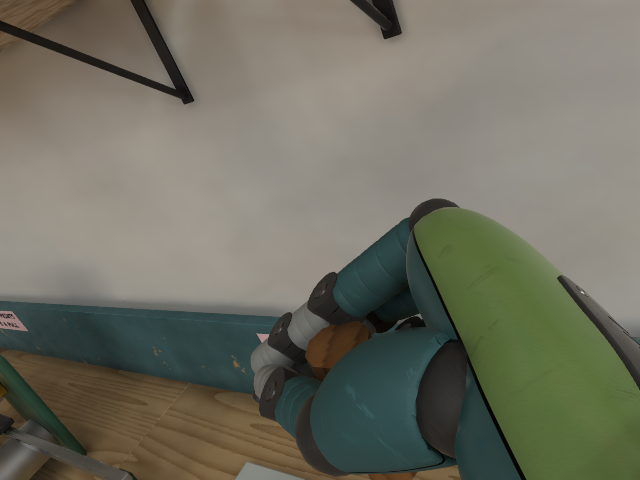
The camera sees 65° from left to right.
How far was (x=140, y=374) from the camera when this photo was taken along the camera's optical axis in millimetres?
1002

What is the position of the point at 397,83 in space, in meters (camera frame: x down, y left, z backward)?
(-0.137, -0.068, -0.438)

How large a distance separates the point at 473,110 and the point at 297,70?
17.0cm

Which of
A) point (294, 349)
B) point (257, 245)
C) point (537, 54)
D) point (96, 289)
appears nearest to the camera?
point (294, 349)

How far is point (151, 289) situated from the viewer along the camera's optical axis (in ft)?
2.864

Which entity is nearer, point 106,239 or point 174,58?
point 174,58

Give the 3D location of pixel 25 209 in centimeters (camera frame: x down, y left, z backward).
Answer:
(-5.7, 54.8, -92.9)

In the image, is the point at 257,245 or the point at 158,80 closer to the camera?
the point at 158,80

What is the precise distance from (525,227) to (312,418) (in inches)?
15.34

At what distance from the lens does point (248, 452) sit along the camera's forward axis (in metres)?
0.716

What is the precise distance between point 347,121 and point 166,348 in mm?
576

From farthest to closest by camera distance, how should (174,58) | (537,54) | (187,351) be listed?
1. (187,351)
2. (174,58)
3. (537,54)

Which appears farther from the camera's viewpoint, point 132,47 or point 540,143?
point 132,47

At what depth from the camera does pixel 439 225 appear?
0.414ft

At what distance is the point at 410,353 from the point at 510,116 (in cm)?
36.0

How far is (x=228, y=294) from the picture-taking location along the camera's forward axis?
764mm

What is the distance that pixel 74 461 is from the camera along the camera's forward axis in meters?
0.684

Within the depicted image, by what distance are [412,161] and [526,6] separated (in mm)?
161

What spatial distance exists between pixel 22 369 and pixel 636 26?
1.376 meters

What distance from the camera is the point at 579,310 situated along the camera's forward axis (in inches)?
3.79

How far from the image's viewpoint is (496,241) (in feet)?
0.377

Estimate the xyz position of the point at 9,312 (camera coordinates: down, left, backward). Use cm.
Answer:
(17.1, 73.1, -117.7)

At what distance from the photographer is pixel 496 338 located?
90 millimetres
